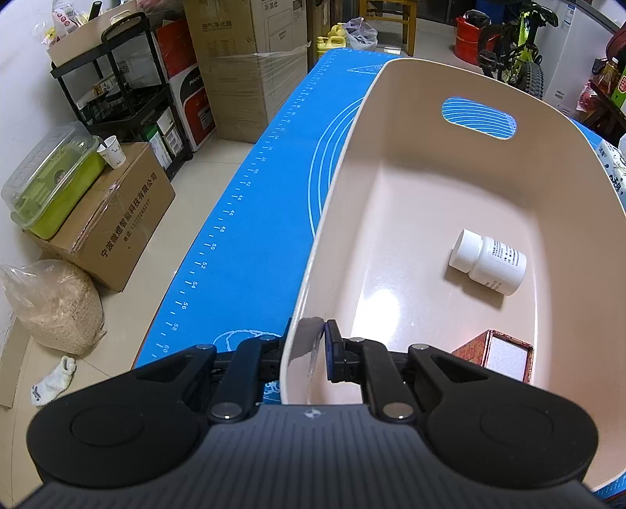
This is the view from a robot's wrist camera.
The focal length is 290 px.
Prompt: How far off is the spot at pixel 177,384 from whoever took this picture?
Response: 2.5 in

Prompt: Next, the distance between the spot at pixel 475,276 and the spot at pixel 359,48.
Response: 62.2 in

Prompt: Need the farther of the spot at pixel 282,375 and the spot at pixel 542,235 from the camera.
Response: The spot at pixel 542,235

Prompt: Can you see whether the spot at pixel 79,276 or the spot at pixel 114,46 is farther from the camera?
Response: The spot at pixel 79,276

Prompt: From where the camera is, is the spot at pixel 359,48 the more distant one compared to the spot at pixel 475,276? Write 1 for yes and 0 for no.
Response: 1

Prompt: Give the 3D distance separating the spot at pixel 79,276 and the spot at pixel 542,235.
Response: 36.6 in

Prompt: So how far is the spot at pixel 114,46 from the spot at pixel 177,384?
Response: 32.2 in

